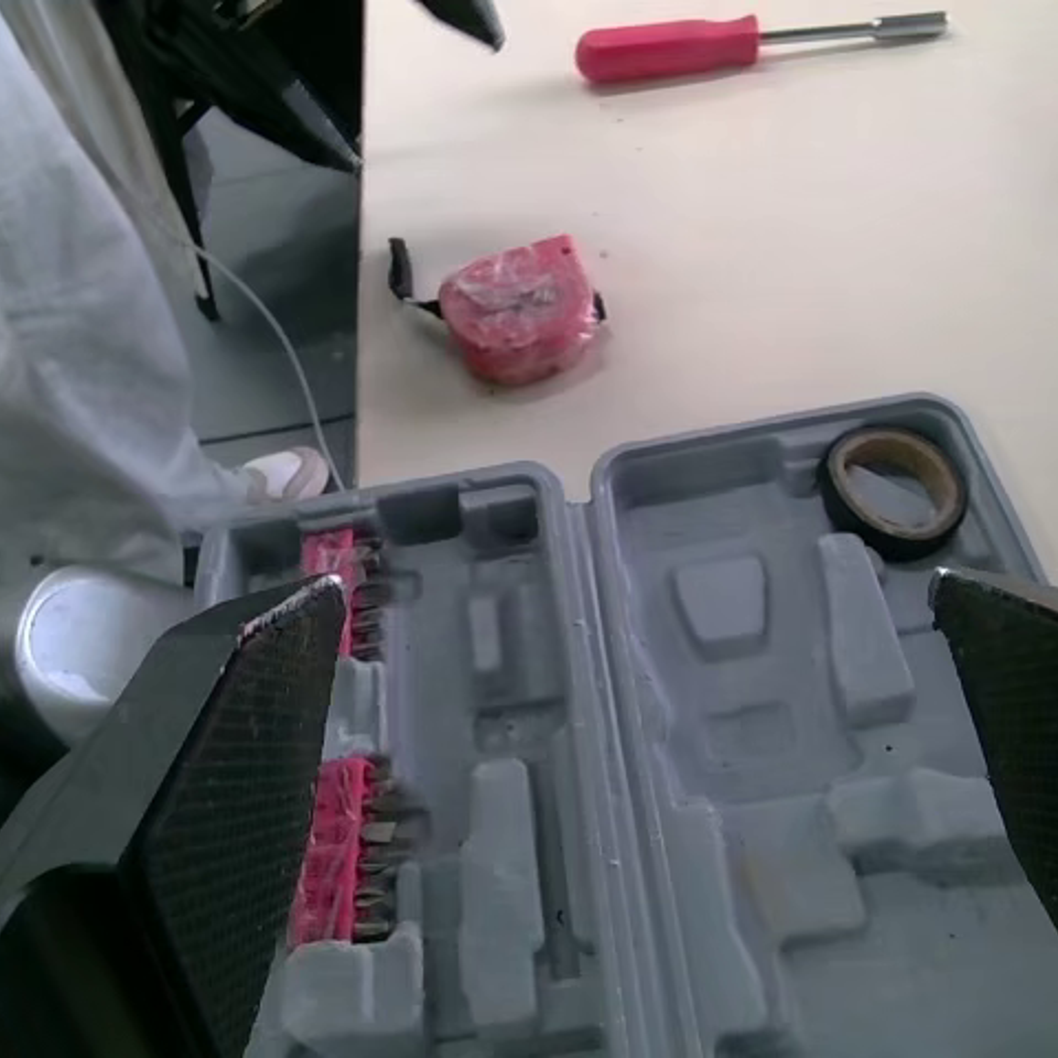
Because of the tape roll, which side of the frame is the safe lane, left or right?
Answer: left
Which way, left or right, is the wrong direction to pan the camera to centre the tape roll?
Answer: left
